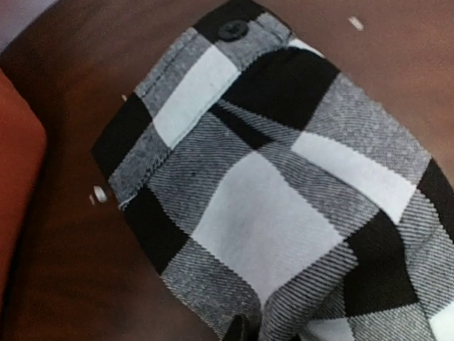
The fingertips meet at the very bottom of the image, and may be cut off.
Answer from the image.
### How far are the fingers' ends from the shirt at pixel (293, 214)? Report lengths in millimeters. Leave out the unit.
44

